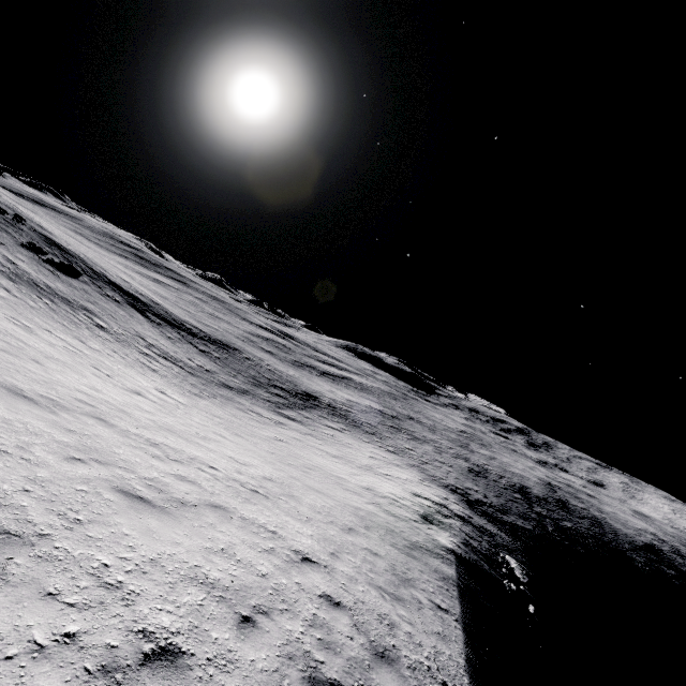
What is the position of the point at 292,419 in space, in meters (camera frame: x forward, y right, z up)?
(30.73, -4.56, -6.87)

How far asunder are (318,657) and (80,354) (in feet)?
52.7

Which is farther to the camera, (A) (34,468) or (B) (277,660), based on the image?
(A) (34,468)

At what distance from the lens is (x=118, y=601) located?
3.67 metres

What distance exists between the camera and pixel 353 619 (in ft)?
20.3

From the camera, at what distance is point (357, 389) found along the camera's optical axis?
71125 millimetres

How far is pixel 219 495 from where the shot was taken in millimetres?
7996

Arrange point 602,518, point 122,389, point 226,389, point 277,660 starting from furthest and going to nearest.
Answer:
point 602,518, point 226,389, point 122,389, point 277,660

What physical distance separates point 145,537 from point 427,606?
24.6 feet

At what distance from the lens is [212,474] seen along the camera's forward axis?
9.24 metres

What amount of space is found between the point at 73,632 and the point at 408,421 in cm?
6105

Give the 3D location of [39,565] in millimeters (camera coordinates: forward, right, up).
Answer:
(3566, -3160, -2313)

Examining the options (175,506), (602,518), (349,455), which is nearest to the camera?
(175,506)

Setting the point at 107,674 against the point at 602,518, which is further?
the point at 602,518

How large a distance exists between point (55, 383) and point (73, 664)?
9.17m

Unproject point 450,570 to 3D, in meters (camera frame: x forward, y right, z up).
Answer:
(13.16, 4.13, -8.74)

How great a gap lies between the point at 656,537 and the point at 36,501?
81.2 meters

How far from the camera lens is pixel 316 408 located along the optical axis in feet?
130

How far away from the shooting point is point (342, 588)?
6.98 metres

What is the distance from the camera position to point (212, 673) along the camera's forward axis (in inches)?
139

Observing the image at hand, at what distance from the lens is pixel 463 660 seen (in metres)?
7.34

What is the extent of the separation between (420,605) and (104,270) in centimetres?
4679

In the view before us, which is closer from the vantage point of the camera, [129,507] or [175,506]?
[129,507]
